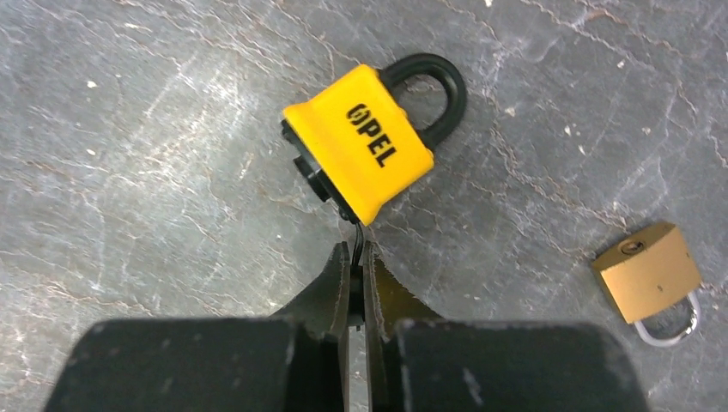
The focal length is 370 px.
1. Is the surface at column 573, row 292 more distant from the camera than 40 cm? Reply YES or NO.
NO.
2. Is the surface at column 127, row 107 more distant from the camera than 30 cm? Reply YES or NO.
NO.
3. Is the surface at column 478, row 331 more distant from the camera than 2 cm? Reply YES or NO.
YES.
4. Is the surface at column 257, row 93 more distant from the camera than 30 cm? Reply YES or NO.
NO.
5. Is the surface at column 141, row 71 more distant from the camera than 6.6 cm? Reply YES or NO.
YES.
